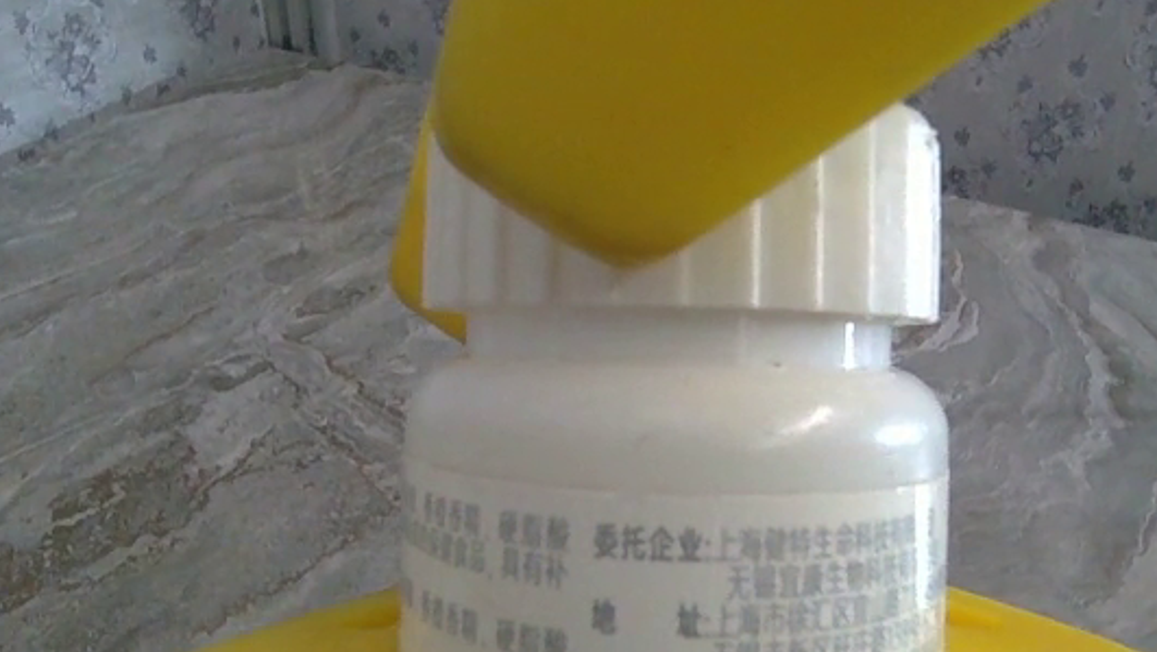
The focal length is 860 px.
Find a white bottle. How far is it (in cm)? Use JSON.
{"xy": [676, 465], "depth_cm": 5.0}
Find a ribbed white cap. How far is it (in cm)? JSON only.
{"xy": [842, 238], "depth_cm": 5.6}
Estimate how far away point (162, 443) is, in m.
0.323
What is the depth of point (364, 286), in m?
0.417
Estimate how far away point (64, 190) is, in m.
0.456
